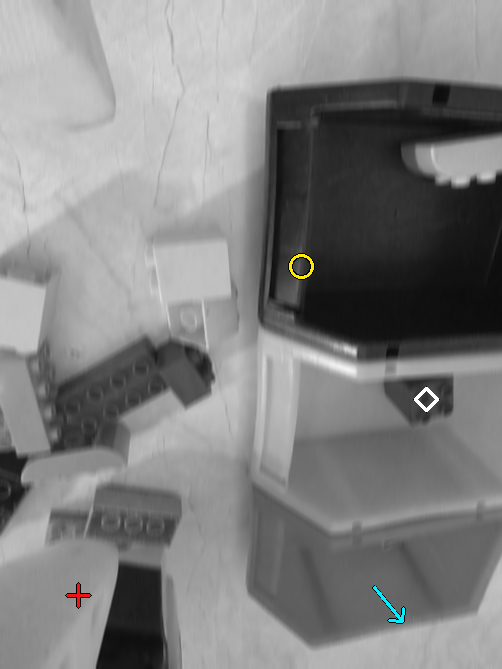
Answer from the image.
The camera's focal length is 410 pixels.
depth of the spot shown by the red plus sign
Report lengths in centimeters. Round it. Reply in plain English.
It's about 7 centimeters away.
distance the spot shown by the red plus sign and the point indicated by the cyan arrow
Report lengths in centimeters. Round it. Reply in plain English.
It's about 33 centimeters.
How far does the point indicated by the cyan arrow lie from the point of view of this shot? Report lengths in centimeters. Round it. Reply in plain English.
Estimated at 31 centimeters.
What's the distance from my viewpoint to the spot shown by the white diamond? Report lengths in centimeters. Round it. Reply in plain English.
Looks like 27 centimeters.
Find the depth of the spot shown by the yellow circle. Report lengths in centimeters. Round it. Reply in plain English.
21 centimeters.
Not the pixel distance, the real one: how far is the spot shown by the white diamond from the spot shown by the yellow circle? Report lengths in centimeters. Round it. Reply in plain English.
About 13 centimeters apart.
